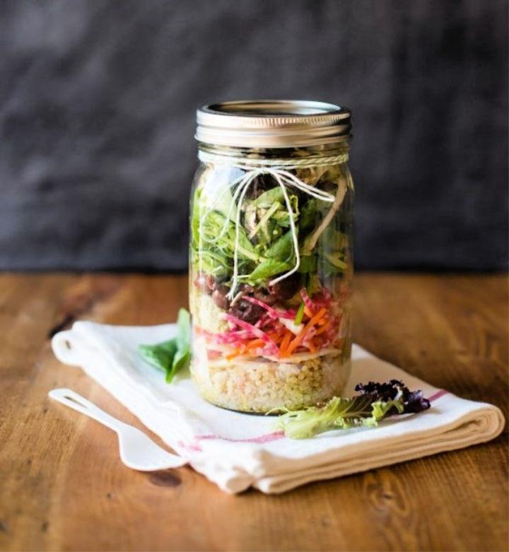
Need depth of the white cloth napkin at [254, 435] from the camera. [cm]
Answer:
78.6cm
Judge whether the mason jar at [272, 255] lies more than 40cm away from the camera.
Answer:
yes
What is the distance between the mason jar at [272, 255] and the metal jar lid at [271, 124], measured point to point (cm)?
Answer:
7.3cm
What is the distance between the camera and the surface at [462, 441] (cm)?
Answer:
78.7cm
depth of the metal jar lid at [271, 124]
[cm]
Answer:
77.5cm
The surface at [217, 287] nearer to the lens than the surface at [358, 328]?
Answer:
yes
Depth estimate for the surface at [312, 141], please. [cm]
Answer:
78.4cm
